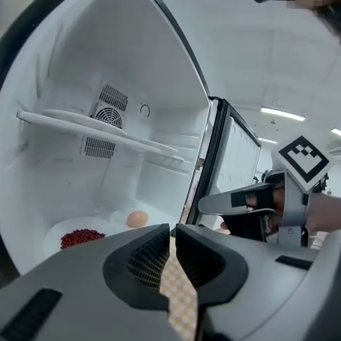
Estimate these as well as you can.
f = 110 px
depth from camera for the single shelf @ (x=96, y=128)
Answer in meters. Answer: 0.119 meters or so.
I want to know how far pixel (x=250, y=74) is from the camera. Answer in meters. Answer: Its depth is about 1.944 meters.
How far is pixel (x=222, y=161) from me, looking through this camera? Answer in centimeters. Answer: Somewhere near 33.2 centimeters.
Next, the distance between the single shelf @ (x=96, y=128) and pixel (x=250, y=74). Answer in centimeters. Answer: It comes to 367.3 centimeters.
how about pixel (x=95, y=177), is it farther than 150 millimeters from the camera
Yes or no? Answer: yes
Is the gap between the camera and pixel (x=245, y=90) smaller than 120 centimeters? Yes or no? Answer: no
